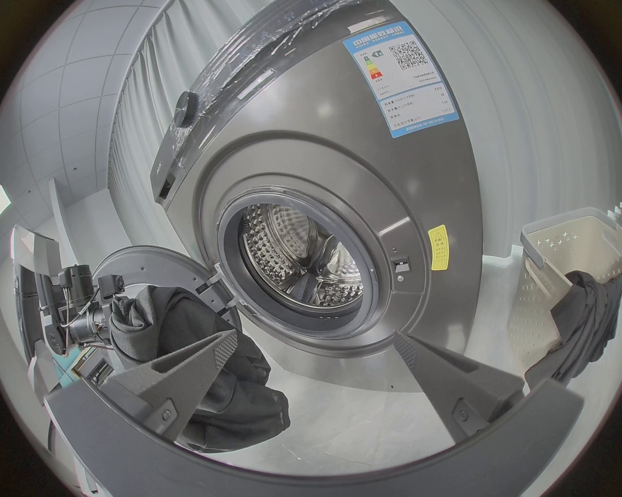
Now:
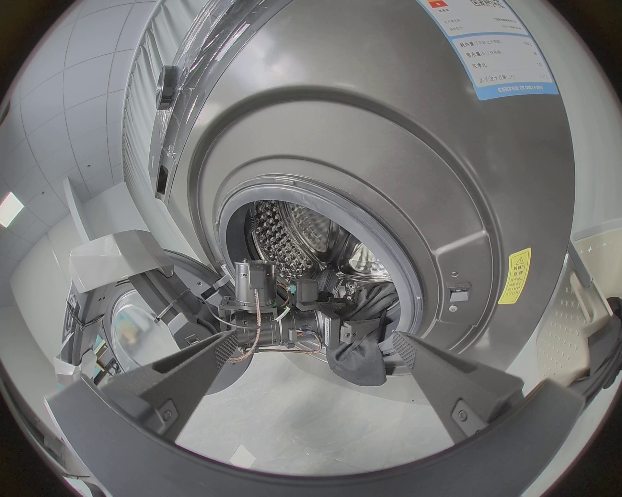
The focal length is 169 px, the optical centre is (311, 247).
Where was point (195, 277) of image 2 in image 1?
[191, 273]
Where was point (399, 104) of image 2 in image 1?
[347, 144]
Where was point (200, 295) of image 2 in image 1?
[195, 290]
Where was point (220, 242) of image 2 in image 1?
[218, 240]
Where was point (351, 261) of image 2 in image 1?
[329, 265]
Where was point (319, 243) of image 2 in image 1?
[300, 250]
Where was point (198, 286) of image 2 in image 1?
[193, 281]
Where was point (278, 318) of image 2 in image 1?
moved
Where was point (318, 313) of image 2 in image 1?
moved
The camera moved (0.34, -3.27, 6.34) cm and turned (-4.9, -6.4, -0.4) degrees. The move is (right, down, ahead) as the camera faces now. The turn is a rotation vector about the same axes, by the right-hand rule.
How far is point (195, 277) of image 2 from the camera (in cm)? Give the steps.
In image 1: (191, 273)
Lens distortion: too large to triangulate
Estimated depth ≈ 30.3 cm
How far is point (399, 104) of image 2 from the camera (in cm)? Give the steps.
In image 1: (347, 144)
Lens distortion: too large to triangulate
Estimated depth ≈ 6.8 cm
